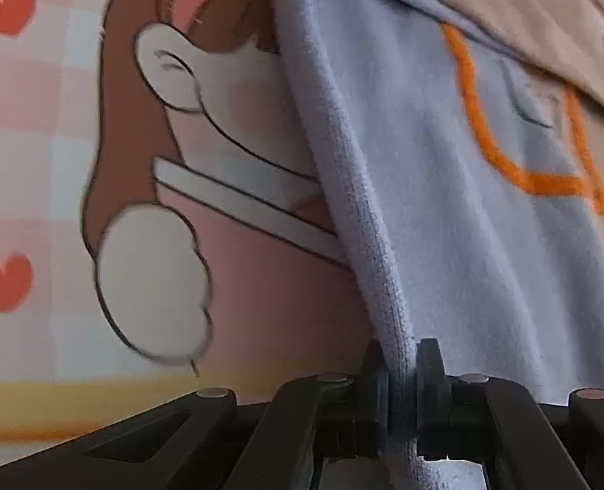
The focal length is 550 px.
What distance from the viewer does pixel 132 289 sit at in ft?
0.478

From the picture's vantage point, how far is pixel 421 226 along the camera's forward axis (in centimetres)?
19.1

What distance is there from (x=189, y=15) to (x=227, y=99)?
0.135 feet

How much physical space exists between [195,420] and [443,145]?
16.8cm

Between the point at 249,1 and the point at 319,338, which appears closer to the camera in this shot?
the point at 319,338

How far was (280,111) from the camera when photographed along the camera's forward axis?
0.204m

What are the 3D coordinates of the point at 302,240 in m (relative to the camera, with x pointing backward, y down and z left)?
(-0.184, -0.001, 0.000)

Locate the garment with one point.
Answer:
(481, 184)

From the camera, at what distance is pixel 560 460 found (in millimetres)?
68

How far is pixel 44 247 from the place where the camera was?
5.35 inches

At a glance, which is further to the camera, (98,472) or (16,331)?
(16,331)

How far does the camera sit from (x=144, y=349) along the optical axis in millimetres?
141

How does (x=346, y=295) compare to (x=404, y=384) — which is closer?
(x=404, y=384)

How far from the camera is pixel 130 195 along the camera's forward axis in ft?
0.512

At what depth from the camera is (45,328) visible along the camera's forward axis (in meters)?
0.128

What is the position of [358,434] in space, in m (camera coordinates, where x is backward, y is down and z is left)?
(-0.096, 0.035, -0.009)

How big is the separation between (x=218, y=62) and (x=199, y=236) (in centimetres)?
7.2

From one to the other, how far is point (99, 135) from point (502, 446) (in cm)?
13.9
